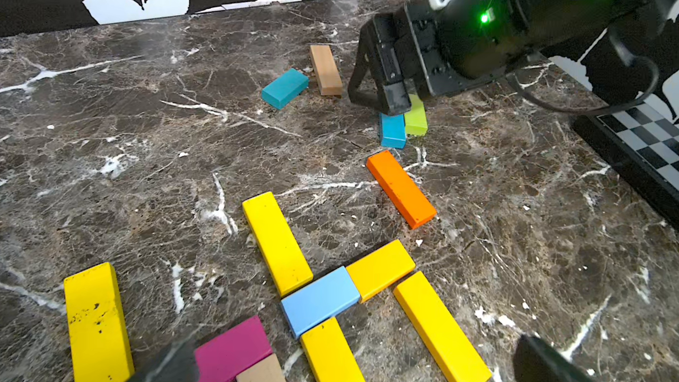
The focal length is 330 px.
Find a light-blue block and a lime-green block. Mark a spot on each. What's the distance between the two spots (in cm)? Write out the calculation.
Light-blue block: pixel (330, 292), depth: about 27.5 cm
Lime-green block: pixel (418, 123), depth: about 42.5 cm
Gap in the image plane: about 18.3 cm
Depth gap = 42.5 - 27.5 = 15.0 cm
Distance = sqrt(gap in the image plane^2 + depth gap^2) = sqrt(18.3^2 + 15.0^2) = 23.7 cm
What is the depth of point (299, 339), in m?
0.258
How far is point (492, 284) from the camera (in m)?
0.321
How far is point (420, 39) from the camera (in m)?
0.231
